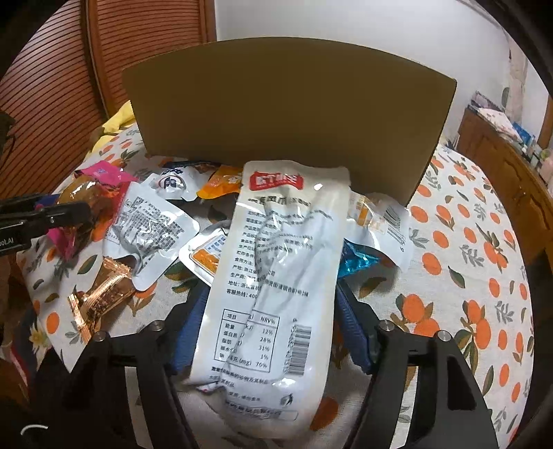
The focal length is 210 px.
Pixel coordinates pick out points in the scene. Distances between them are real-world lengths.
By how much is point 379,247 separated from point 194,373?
11.6cm

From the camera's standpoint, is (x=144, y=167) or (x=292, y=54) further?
(x=144, y=167)

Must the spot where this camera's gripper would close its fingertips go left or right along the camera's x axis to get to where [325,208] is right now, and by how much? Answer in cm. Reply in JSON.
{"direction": "right", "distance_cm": 3.1}

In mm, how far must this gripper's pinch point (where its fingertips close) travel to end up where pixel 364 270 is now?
62

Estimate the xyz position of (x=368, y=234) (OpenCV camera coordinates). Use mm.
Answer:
(57, 3, 115)

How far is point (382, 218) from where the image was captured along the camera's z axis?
0.127 meters

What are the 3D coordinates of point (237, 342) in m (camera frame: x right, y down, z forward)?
(-0.015, 0.051, 0.085)

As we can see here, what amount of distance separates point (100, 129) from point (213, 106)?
0.556m

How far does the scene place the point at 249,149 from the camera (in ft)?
0.601

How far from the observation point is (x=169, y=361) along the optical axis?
0.060 metres

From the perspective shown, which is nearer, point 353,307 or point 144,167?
point 353,307

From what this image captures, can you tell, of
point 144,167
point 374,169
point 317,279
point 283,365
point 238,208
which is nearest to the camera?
point 283,365

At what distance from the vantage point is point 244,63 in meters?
0.117

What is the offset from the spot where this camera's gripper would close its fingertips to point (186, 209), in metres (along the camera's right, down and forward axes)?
(-0.072, -0.053, 0.040)

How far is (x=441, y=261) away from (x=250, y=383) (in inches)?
6.49

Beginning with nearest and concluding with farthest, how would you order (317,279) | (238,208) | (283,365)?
1. (283,365)
2. (317,279)
3. (238,208)

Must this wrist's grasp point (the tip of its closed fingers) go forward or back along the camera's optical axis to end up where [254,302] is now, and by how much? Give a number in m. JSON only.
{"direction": "back", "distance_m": 0.033}

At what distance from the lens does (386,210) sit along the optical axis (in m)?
0.141

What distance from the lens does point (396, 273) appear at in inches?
5.06

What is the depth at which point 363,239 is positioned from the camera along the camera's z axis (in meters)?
0.115

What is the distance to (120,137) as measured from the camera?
0.966 feet

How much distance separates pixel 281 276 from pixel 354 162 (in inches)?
4.35

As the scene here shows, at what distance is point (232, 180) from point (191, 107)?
0.085m

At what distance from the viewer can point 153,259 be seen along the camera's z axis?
13.3 cm

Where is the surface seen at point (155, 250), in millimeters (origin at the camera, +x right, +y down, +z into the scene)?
(-81, 15, 133)

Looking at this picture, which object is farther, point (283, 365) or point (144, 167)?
point (144, 167)

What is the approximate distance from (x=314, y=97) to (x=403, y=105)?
2.42 inches
